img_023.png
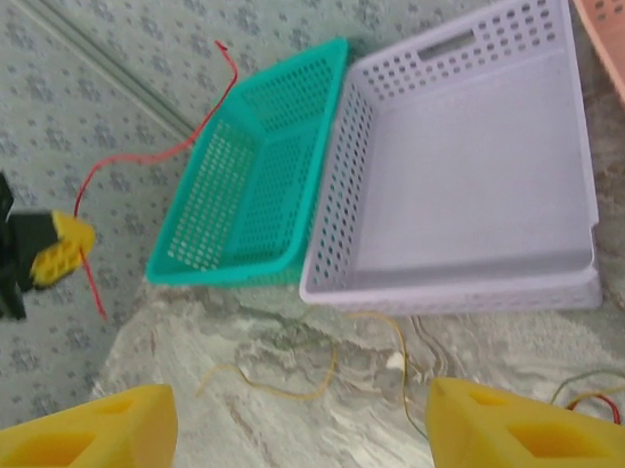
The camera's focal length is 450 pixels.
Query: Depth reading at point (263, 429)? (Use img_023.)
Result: roughly 484 mm
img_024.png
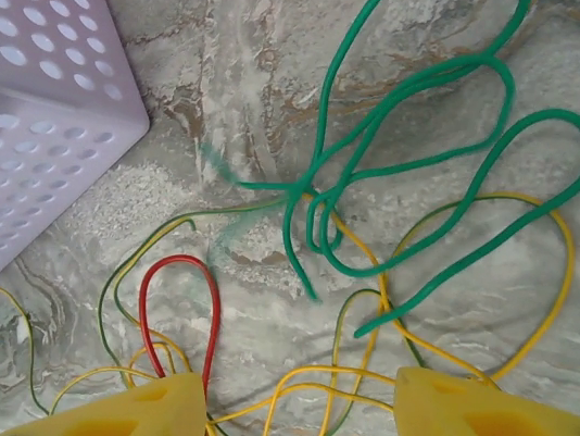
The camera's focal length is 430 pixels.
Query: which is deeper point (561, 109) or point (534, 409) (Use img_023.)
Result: point (561, 109)
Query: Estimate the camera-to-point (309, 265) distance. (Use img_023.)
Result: roughly 452 mm
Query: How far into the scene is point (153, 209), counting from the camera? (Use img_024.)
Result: roughly 222 mm
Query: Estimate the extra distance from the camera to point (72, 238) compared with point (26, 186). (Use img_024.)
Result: roughly 46 mm
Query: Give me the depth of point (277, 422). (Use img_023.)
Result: roughly 478 mm
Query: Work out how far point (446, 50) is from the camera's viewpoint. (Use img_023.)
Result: roughly 538 mm
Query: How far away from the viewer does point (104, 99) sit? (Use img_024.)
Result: roughly 199 mm
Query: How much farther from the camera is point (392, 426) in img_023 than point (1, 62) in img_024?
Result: 248 mm
